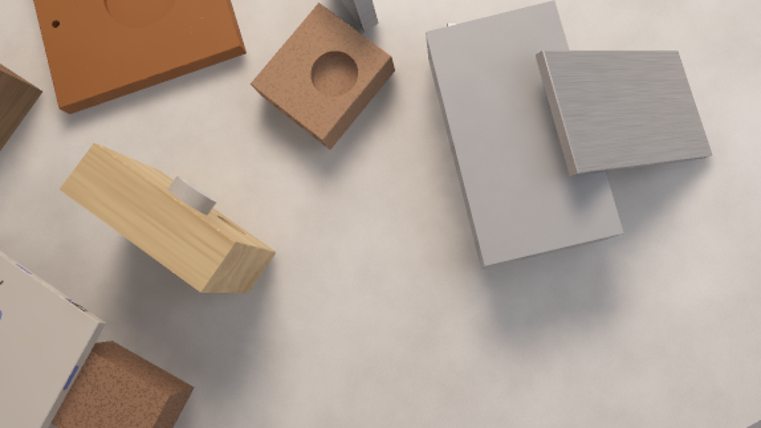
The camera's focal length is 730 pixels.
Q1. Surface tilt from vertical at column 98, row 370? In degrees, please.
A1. Approx. 90 deg

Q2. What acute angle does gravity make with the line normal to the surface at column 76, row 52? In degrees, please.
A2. Approx. 0 deg

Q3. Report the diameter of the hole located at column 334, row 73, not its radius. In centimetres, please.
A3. Approx. 2.7 cm

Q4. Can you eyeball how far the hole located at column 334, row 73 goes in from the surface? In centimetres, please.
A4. Approx. 0.9 cm

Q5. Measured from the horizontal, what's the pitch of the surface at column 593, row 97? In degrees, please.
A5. Approx. 36 deg

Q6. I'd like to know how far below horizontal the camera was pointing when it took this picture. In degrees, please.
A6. Approx. 81 deg

